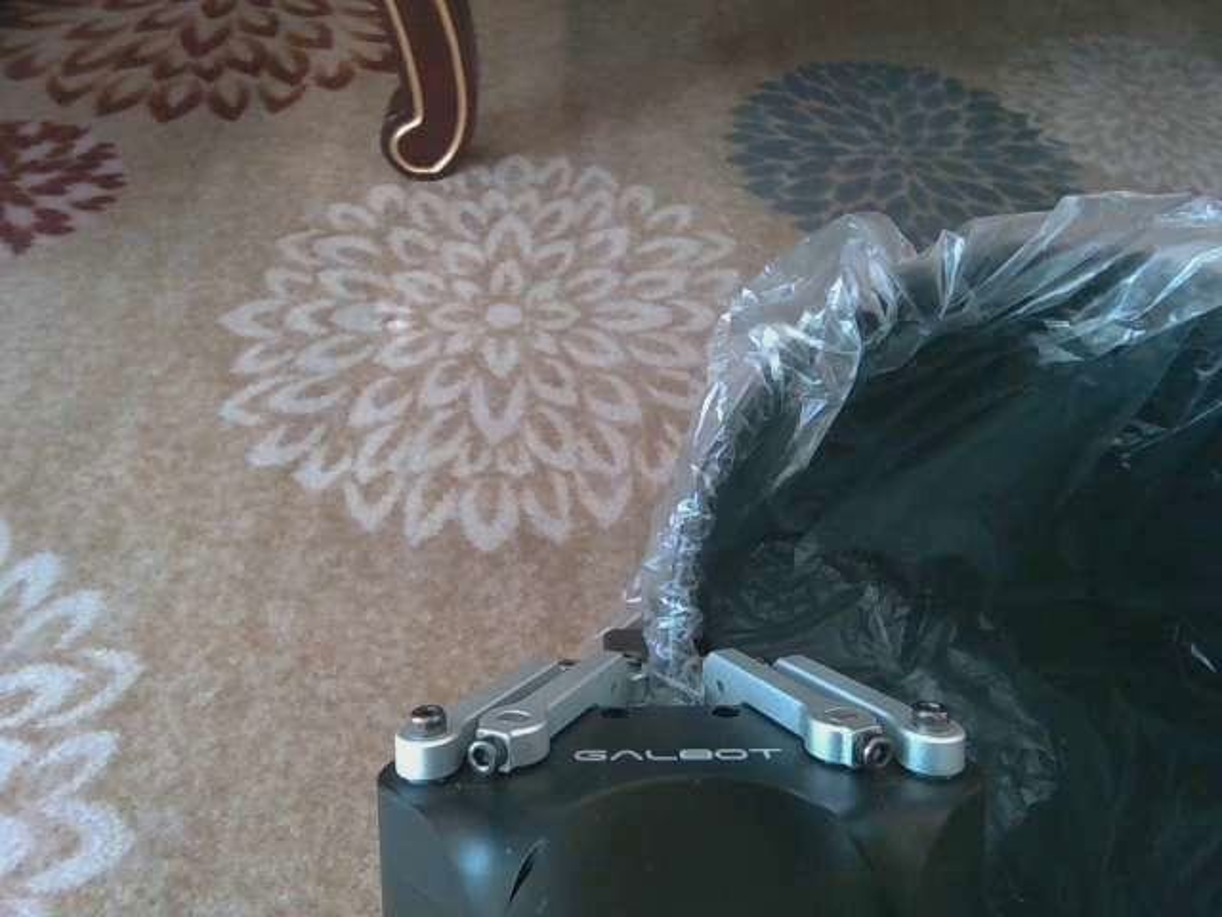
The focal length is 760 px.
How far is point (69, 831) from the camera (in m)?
0.407
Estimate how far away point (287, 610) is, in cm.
48.3
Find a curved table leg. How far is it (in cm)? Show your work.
Location: (430, 86)
Edges: (400, 89), (476, 89)
Size in the image = 476 - 400 = 76 px
Actual size: about 6.8 cm
Depth = focal length * actual size / size in the image = 760 * 6.8 / 76 = 68.0 cm
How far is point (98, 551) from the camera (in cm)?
49.8
